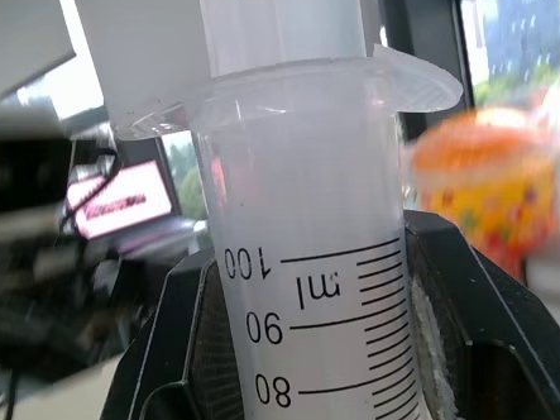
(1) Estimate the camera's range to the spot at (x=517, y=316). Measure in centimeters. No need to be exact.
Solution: 6 cm from the camera.
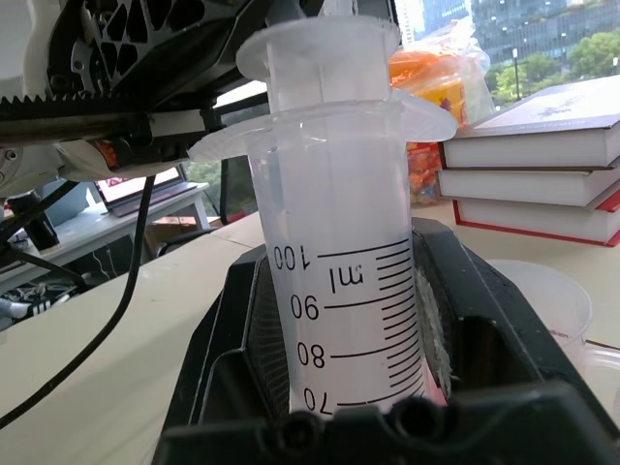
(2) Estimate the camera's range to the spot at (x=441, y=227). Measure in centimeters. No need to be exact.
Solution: 8 cm from the camera.
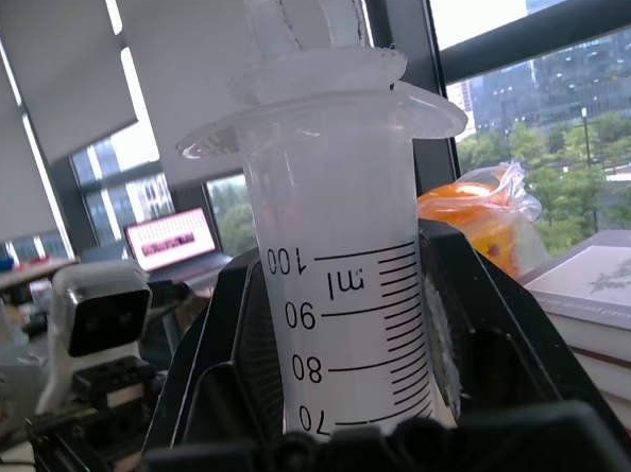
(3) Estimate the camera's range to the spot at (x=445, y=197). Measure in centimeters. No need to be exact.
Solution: 58 cm from the camera.
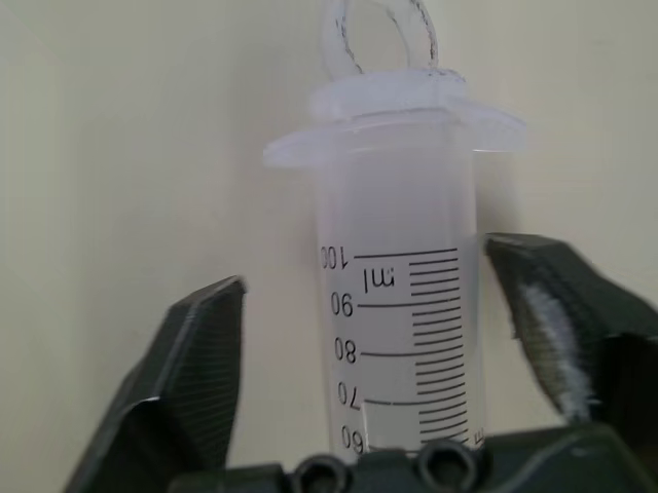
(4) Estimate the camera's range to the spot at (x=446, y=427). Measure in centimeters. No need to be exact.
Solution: 9 cm from the camera.
